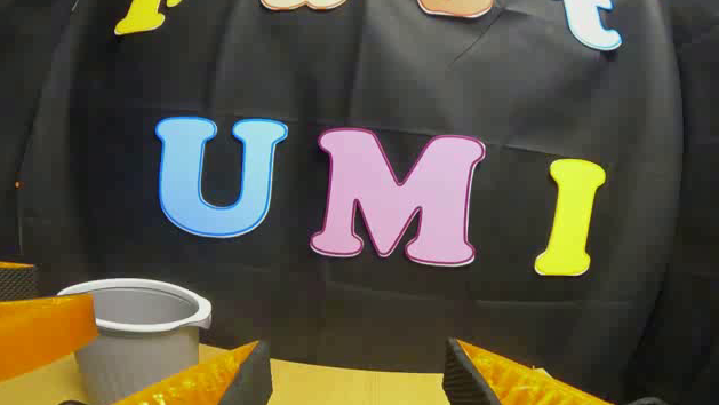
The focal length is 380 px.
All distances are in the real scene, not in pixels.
distance point (510, 2) and point (408, 14)
Roughly is fine. Tell me briefly.
About 0.28 m, straight-line.
What depth would a depth sensor at the camera report for point (408, 14)? Roughly is fine. Tell me briefly.
Its depth is about 0.73 m.
Guess how far point (302, 221) is from the lens. Roughly is fine. Tell me briefly.
I'd estimate 0.74 m.
